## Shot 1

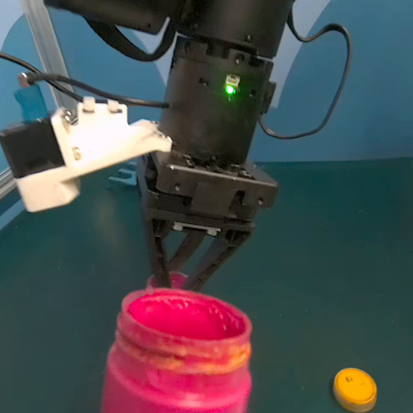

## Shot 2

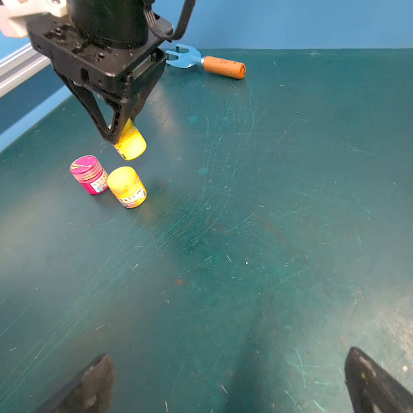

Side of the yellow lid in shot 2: left.
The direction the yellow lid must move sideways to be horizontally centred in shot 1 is left.
